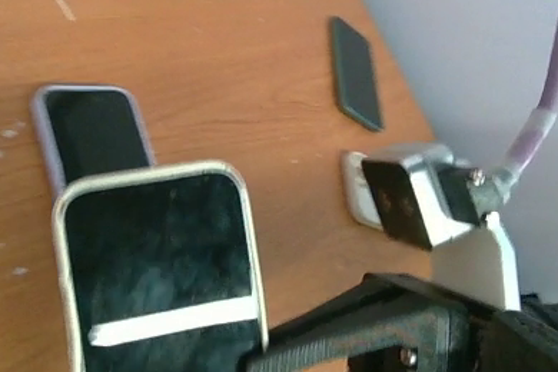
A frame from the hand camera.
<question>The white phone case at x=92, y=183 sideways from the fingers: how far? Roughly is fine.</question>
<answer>left 5 cm</answer>
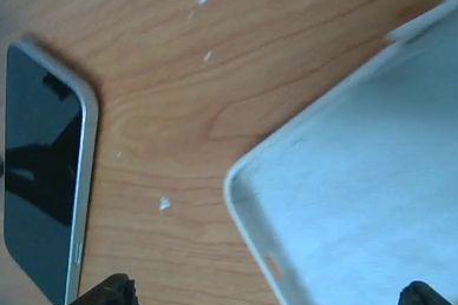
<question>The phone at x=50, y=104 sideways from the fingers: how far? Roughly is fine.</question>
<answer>left 11 cm</answer>
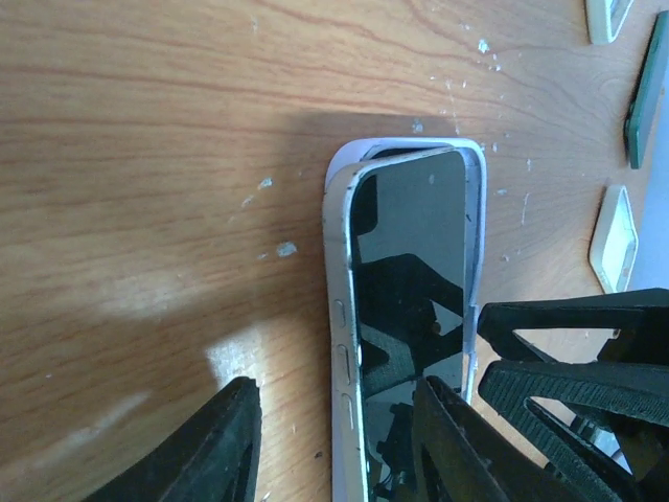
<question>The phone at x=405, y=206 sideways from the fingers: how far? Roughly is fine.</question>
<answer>right 2 cm</answer>
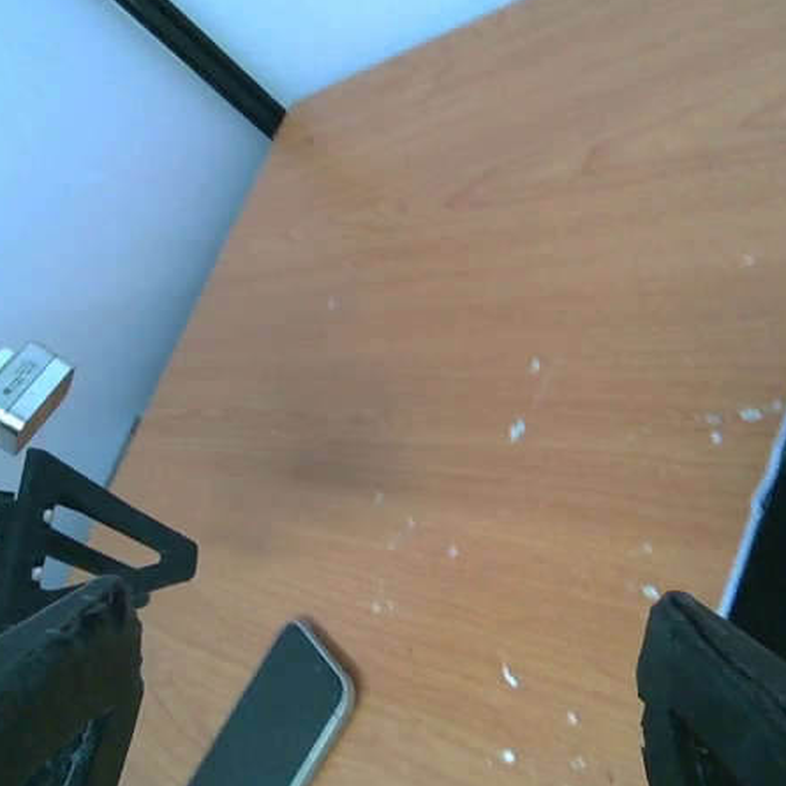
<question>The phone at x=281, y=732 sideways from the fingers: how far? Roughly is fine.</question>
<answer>left 6 cm</answer>
